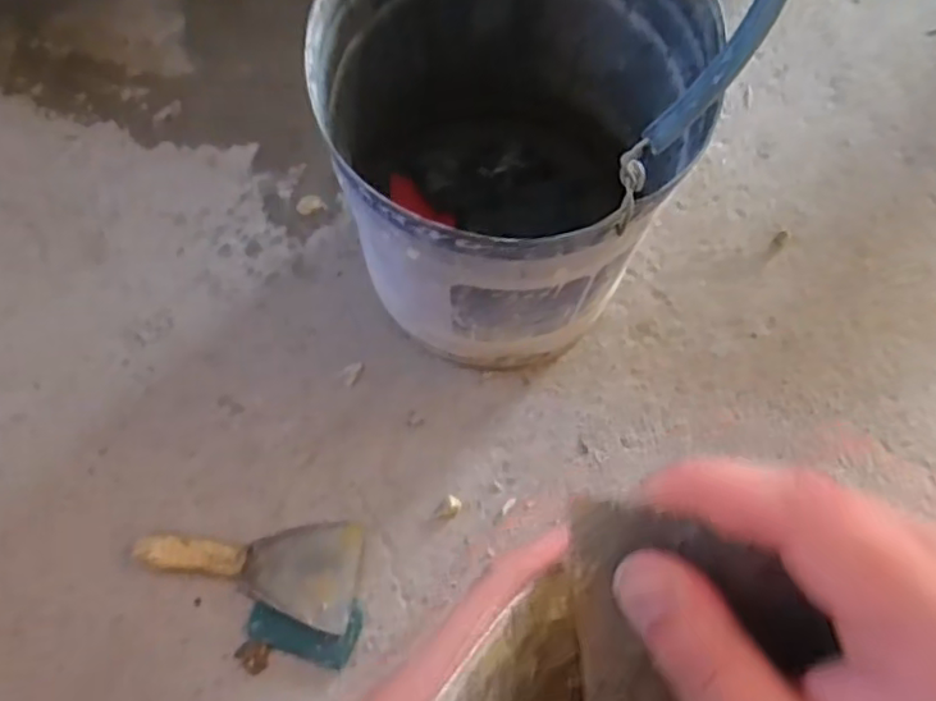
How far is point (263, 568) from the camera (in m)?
0.647
